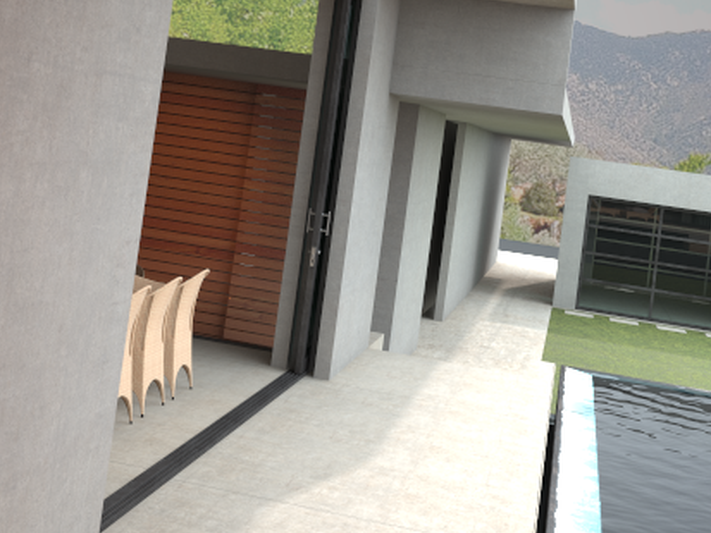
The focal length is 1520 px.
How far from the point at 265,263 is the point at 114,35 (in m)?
11.4

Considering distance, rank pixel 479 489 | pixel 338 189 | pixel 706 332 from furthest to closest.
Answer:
pixel 706 332 → pixel 338 189 → pixel 479 489

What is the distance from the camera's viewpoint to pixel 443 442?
10604 millimetres

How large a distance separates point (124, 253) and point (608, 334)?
20236 millimetres

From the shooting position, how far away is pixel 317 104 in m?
12.2

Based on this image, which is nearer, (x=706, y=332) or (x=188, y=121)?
(x=188, y=121)

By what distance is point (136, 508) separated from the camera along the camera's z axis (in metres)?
7.64

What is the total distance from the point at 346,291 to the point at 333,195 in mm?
828

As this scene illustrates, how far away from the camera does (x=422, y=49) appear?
1350 cm

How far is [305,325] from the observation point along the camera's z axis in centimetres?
1220

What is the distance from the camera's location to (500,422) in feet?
38.6

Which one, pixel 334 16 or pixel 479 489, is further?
pixel 334 16

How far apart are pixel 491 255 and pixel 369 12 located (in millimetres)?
24057

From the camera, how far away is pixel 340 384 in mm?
12278

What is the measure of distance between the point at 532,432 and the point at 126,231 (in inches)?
238

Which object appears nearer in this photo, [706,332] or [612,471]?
[612,471]

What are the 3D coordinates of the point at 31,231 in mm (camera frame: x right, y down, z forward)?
(-1051, -105, 4943)

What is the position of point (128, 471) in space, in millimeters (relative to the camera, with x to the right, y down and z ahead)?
(-1197, 1070, 8203)

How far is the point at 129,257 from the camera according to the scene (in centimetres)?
615

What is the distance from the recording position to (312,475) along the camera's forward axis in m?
8.99

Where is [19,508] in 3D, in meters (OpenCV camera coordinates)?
(-1.14, 0.82, 5.30)

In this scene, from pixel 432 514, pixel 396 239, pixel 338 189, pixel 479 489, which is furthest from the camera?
pixel 396 239

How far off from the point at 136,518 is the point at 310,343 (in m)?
5.25
